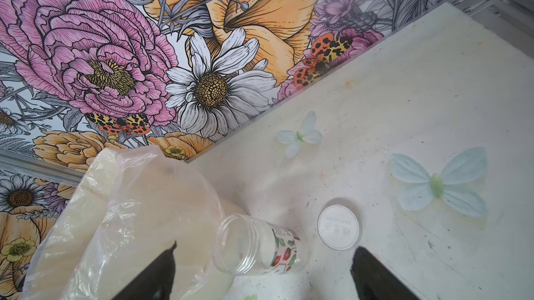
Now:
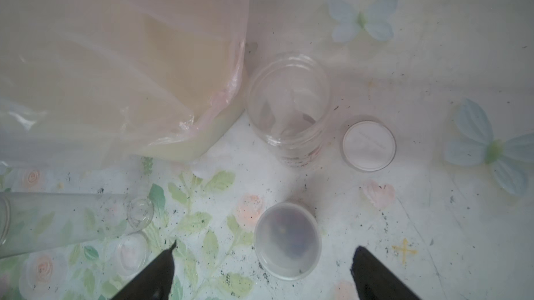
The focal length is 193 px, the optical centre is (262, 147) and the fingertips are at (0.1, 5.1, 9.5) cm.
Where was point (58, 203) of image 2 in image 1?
out of view
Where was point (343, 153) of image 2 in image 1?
[323, 241]
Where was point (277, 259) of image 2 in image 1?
out of view
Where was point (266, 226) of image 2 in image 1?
out of view
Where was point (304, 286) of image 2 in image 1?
out of view
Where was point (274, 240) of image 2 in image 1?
out of view
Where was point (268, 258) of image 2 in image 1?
out of view
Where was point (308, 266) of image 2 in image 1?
out of view
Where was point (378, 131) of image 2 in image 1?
[339, 211]
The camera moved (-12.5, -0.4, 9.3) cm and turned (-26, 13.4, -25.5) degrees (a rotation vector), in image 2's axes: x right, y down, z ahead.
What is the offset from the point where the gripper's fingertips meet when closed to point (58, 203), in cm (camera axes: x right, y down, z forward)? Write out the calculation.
In image 1: out of view, so can't triangulate
Depth: about 20.9 cm
Right of the camera: about -22.1 cm
Down from the camera: about 5.6 cm
Offset = (right, down, depth) - fingertips = (-22.1, 5.6, 20.9) - (0.1, 5.1, 9.5) = (-22.2, 0.5, 11.4) cm
Between the fingers? no
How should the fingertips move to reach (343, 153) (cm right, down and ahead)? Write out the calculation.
In image 1: (323, 241)
Lens distortion: small
Corrected for the turn = (323, 241) rotated by (26, -13.4, 25.5) degrees = (251, 153)
Shift in x = 251 - 343 = -92 px
Pixels from centre = 251 - 262 = -11 px
Depth = (focal length * move right - pixels from centre * move ahead) / shift = (193 * (-12.5) - (-11) * 9.3) / (-92) = (-2412.5 - (-102.3)) / (-92) = -2310.2 / (-92) = 25.1 cm
Right of the camera = (x - centre x) * depth / focal length = (343 - 262) * 25.1 / 193 = 10.5 cm
Down from the camera = (y - centre y) * depth / focal length = (153 - 147) * 25.1 / 193 = 0.8 cm
Offset = (right, down, depth) - fingertips = (10.5, 0.8, 25.1) - (0.1, 5.1, 9.5) = (10.4, -4.3, 15.6) cm
Between the fingers? no
